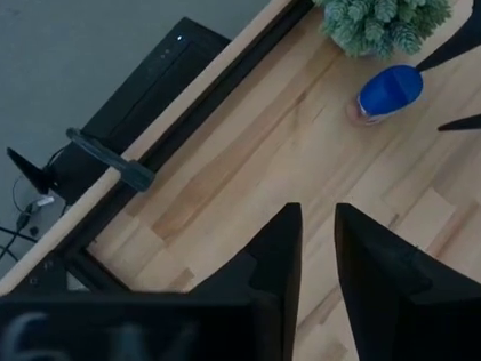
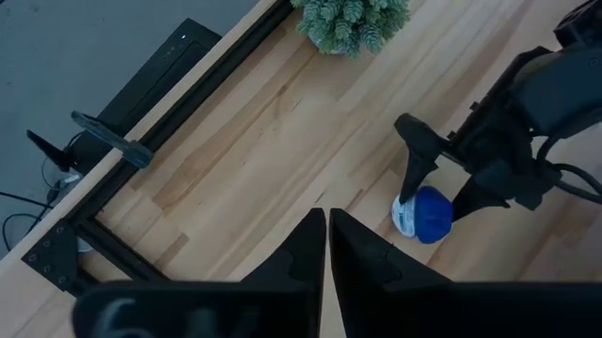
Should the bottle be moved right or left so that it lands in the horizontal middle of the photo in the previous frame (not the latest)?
left
